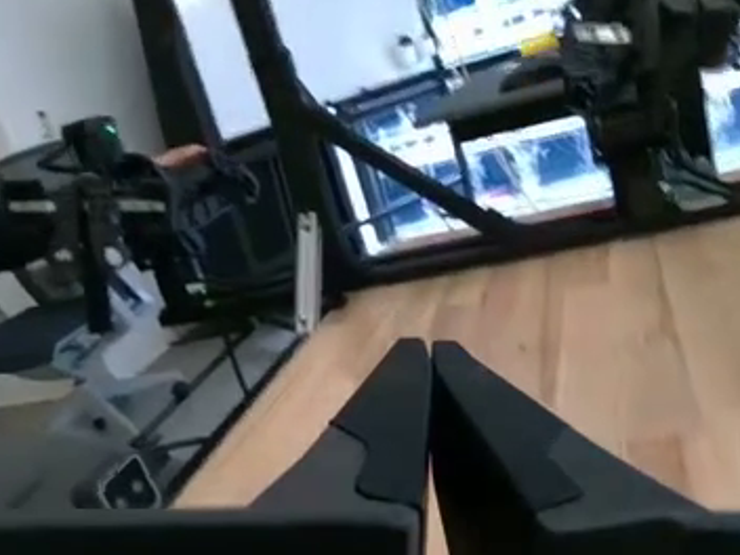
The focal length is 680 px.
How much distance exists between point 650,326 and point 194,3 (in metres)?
2.73

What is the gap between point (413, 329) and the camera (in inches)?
26.22

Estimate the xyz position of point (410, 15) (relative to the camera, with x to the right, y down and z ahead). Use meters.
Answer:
(0.199, -1.275, 3.264)

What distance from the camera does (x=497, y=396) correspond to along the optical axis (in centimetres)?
8.5

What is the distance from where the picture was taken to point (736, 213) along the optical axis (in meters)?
0.68

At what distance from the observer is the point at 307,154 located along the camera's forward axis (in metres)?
0.79

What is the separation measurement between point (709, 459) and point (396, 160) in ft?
1.64

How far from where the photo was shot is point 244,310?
89.2 centimetres

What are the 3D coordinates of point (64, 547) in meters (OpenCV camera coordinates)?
(-0.016, 0.014, 0.036)

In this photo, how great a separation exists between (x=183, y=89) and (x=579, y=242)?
8.741ft

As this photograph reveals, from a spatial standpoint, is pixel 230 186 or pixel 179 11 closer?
pixel 230 186

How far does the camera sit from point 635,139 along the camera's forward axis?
69.2cm

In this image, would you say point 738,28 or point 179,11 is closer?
point 738,28

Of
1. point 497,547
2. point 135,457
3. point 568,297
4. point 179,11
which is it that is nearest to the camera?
point 497,547

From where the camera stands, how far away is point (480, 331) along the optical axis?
615 millimetres

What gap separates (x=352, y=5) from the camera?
10.263ft

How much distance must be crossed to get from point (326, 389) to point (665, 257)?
1.114 feet

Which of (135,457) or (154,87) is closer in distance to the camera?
(135,457)

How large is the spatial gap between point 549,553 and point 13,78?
2.96 metres

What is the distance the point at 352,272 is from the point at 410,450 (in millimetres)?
762

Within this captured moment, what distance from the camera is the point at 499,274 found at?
73.8cm

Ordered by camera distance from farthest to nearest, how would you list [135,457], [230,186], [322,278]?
[230,186] > [322,278] > [135,457]

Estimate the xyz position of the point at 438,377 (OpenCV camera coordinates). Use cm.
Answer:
(0.9, 1.3, 9.1)
